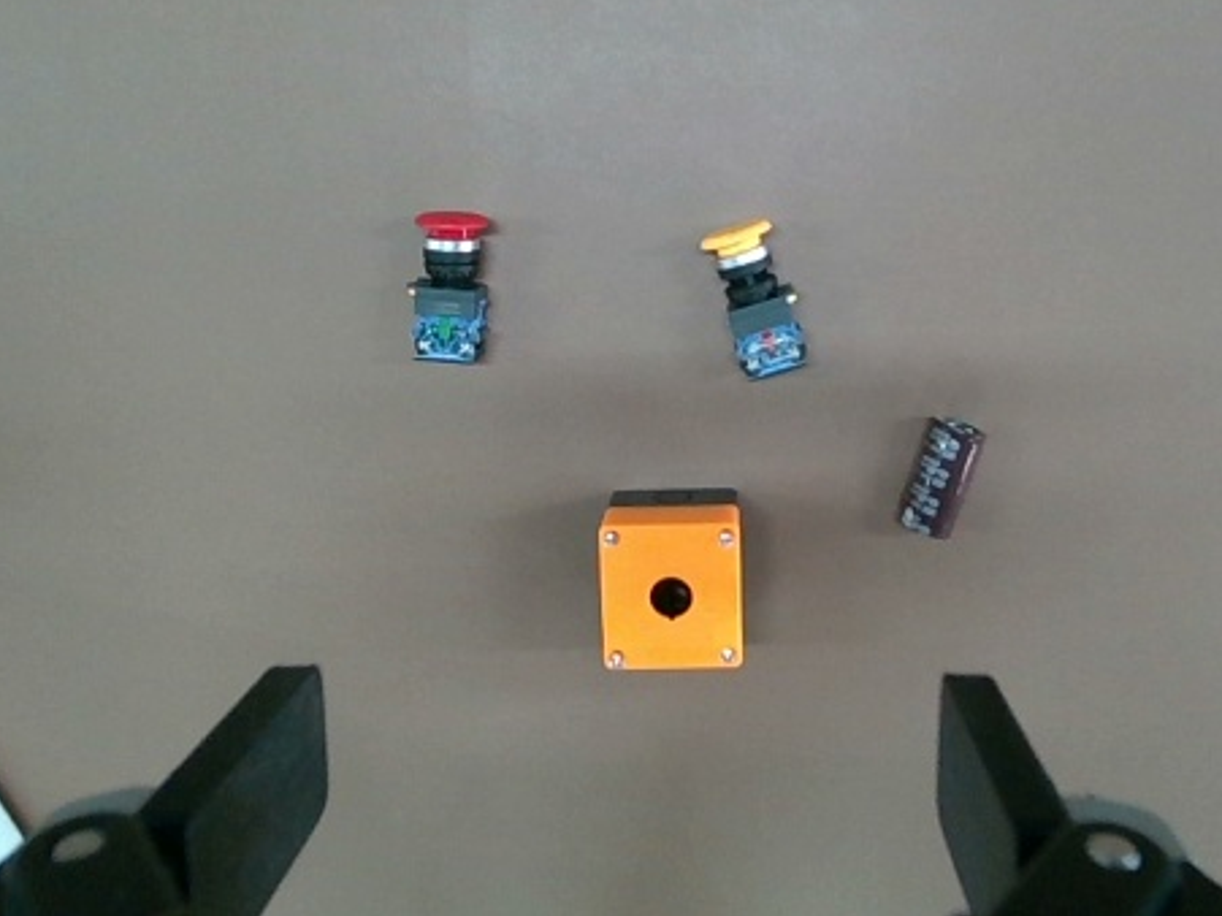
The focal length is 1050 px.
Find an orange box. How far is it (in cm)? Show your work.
Pixel: (665, 543)
Edges: (670, 491), (670, 668)
Size in the image = 668 − 491 = 177 px
Actual size ≈ 9.1 cm
Depth = focal length × actual size ÷ size in the image = 1050 × 9.1 ÷ 177 = 54.0 cm
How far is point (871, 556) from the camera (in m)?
0.60
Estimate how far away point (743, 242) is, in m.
0.54
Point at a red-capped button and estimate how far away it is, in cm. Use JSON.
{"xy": [448, 226], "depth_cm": 54.7}
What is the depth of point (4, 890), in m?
0.10
